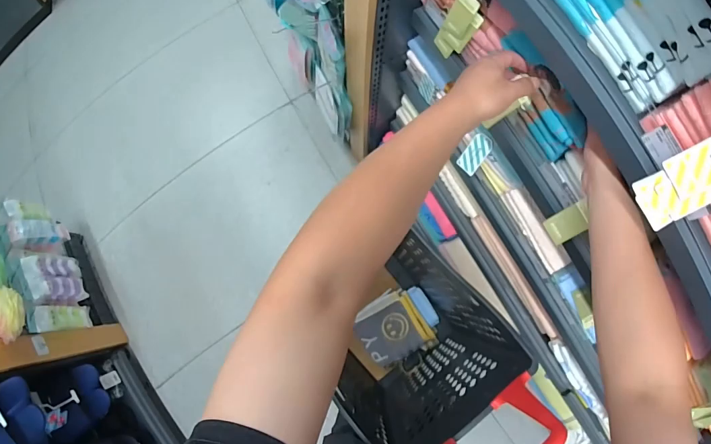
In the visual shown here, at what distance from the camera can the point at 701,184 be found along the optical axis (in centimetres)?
26.3

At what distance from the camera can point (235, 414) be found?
21.8 centimetres

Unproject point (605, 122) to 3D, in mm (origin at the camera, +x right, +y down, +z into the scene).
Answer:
(241, -107, 350)

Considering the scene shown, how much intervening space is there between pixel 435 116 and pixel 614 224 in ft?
0.72

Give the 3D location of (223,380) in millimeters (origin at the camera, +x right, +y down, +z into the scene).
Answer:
(-90, 96, 244)

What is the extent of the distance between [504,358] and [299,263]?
77.9cm

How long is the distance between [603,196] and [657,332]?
0.16m

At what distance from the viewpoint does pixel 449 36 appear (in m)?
0.56

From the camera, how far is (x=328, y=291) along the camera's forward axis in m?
0.29

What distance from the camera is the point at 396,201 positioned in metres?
0.35

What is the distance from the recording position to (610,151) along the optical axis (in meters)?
0.36

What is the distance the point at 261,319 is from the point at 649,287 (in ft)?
1.13

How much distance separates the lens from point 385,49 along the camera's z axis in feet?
2.58

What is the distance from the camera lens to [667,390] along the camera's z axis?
26.2cm

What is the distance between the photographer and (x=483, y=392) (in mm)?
822

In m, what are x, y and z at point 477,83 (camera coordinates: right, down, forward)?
(0.120, -0.147, 0.404)
